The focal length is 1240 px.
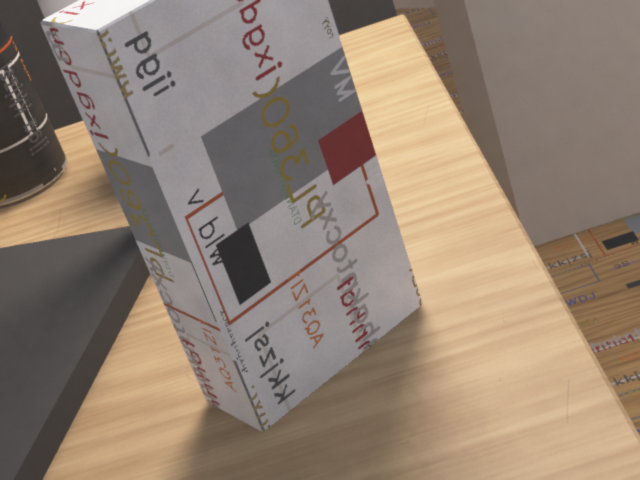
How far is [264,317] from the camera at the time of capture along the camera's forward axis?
19.23 inches

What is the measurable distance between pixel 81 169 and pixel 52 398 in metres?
0.274

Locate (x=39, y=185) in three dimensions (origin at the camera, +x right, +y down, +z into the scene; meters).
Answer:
(-0.173, -0.034, 0.768)

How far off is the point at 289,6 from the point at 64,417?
0.681ft

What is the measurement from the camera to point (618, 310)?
6.100ft

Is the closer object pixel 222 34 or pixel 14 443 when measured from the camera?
pixel 222 34

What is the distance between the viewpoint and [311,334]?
0.506 m

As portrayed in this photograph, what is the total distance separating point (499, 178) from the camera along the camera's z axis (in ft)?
7.018

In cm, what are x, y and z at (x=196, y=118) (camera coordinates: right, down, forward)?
(-4.4, -4.4, 44.8)

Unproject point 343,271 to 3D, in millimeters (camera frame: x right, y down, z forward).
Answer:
(10, 13, 510)

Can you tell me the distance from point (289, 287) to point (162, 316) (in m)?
0.129

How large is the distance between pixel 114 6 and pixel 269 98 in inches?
2.71

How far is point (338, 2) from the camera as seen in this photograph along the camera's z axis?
1047mm

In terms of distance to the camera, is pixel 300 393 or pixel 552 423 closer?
pixel 552 423

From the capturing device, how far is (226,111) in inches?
17.93

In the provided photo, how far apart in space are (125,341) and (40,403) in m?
0.065

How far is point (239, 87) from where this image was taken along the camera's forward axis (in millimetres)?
457

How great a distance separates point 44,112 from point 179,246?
346 mm

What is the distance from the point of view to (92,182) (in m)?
0.765

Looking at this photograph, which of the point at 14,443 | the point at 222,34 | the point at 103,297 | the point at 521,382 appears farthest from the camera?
the point at 103,297

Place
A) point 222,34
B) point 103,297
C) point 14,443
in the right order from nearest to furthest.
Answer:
point 222,34 → point 14,443 → point 103,297

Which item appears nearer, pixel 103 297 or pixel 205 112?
pixel 205 112

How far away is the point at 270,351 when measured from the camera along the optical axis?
49.4 centimetres
